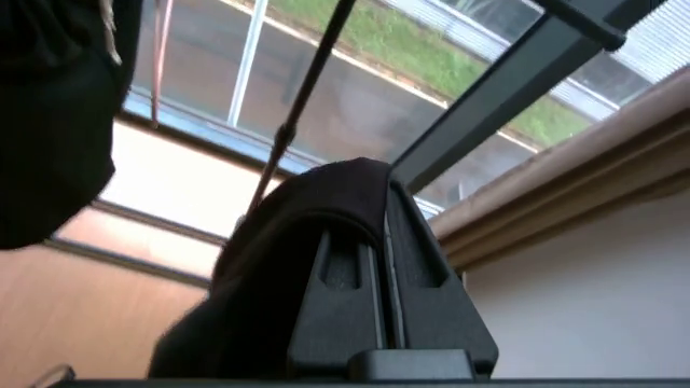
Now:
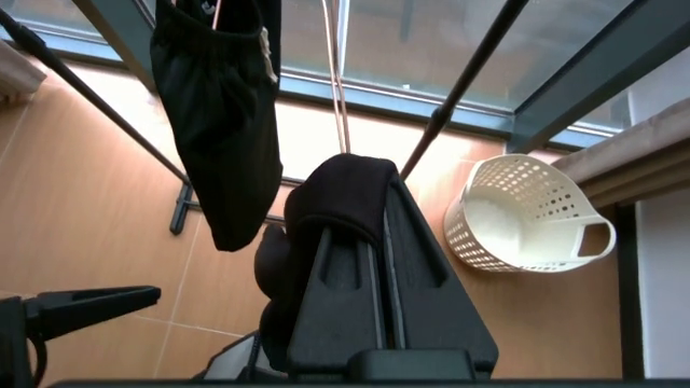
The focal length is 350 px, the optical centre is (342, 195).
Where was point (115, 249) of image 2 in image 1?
out of view
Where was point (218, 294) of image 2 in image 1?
out of view
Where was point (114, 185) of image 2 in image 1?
out of view
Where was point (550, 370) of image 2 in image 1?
out of view
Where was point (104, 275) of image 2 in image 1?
out of view
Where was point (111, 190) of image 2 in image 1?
out of view
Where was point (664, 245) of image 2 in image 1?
[481, 311]
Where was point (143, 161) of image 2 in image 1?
out of view
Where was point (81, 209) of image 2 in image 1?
out of view
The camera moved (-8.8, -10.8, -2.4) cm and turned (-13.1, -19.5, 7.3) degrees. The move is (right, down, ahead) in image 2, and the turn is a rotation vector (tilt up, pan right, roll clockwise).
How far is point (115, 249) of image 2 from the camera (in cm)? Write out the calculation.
Same point in image 1: out of view, so can't triangulate
Estimated depth ≈ 125.7 cm
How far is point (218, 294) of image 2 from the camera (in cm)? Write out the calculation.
Same point in image 1: out of view, so can't triangulate
Estimated depth ≈ 123.7 cm
